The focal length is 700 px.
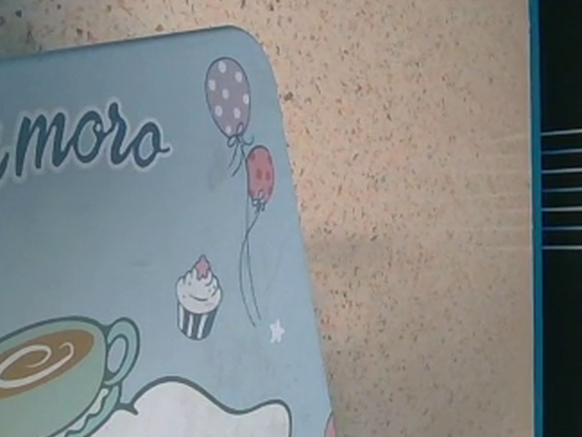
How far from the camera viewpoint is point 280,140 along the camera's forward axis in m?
0.166

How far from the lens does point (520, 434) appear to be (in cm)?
59.6

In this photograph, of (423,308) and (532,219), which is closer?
(423,308)

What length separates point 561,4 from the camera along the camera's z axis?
27.55 inches

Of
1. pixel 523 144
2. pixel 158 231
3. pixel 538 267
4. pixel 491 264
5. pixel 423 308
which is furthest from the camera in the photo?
pixel 538 267

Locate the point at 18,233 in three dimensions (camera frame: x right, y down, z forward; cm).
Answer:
(-4.3, 0.2, 10.7)

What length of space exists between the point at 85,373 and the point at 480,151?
1.480ft

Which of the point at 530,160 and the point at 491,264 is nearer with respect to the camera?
the point at 491,264

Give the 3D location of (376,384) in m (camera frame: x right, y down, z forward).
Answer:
(0.045, 0.088, 0.375)

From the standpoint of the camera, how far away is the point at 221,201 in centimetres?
14.7

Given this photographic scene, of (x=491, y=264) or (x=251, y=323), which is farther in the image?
(x=491, y=264)

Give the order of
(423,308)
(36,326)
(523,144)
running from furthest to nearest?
1. (523,144)
2. (423,308)
3. (36,326)

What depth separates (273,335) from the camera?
0.161 meters

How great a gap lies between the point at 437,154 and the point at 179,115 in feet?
1.106

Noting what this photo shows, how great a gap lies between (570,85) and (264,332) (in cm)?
62.0

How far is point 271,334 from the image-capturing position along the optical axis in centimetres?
16.1

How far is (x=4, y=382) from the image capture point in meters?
0.103

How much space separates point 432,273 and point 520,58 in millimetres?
267

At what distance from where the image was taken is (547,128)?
0.705 metres

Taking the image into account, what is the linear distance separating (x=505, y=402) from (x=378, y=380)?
0.761 feet

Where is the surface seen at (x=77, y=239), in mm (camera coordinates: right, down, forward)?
(-36, 4, 116)

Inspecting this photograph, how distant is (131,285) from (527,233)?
555 millimetres

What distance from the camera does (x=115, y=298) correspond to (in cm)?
12.3
